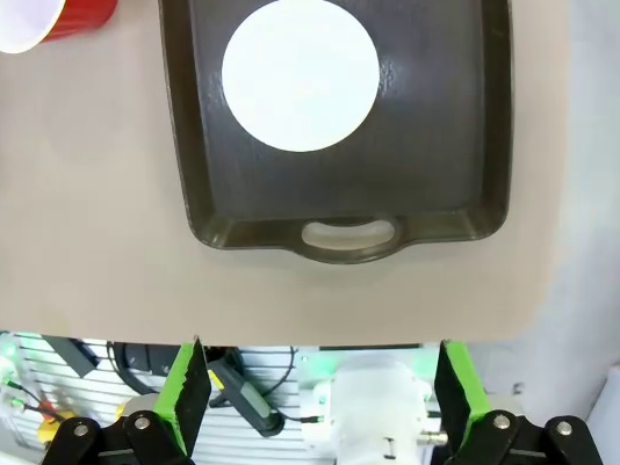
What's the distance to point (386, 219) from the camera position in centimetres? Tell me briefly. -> Close to 38.2 centimeters.
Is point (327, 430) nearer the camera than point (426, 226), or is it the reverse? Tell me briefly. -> Point (426, 226).
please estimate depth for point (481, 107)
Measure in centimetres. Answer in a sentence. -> The depth is 33.5 centimeters.
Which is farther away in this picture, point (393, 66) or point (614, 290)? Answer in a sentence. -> It would be point (614, 290).
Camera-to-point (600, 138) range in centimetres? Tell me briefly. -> About 114.5 centimeters from the camera.
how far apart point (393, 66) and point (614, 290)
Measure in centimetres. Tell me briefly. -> Close to 157.1 centimeters.
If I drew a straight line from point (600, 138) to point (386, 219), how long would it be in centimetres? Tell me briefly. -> Around 121.6 centimeters.
